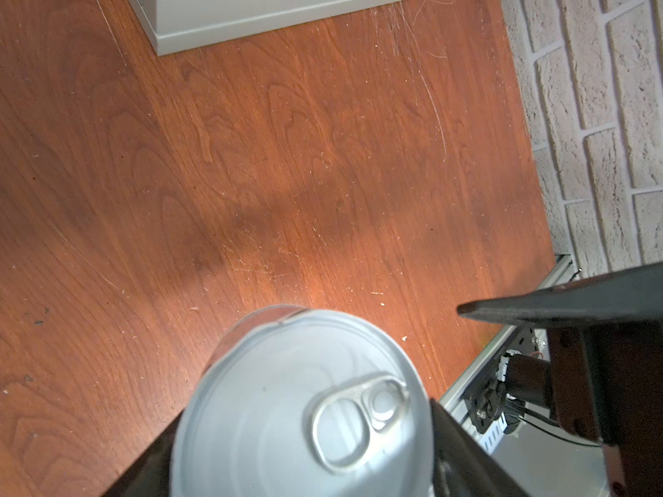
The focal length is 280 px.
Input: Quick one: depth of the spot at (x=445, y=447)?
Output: 7.8 cm.
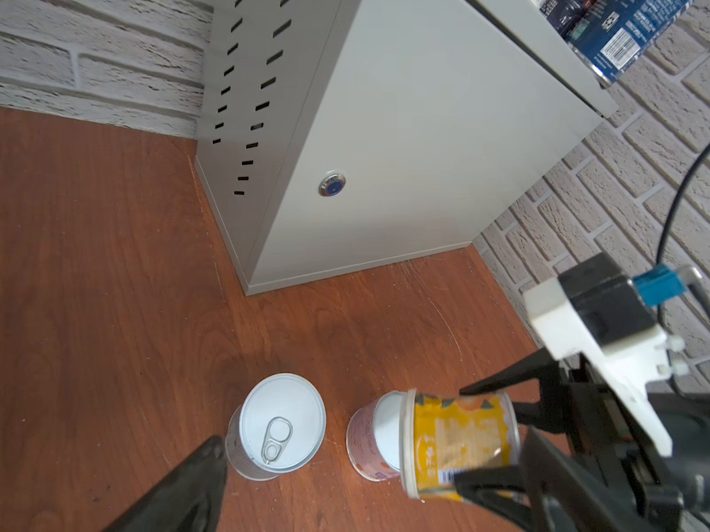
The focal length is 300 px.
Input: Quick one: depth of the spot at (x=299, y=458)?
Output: 25.2 cm.
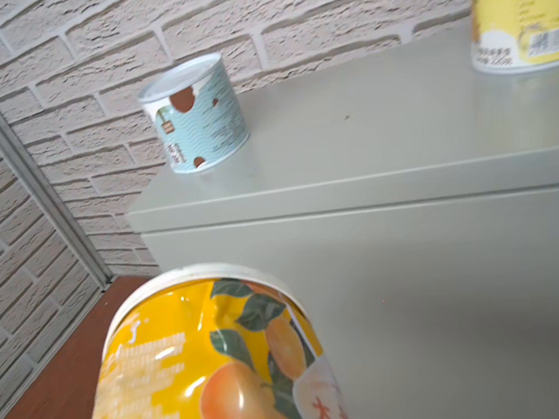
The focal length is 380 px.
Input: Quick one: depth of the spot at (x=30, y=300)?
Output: 78.9 cm.
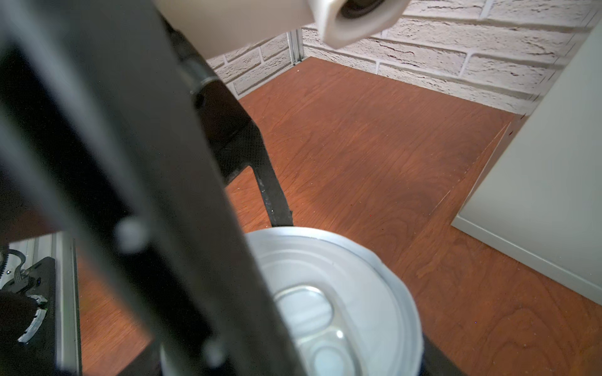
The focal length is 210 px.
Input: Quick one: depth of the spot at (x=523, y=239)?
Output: 21.5 cm.
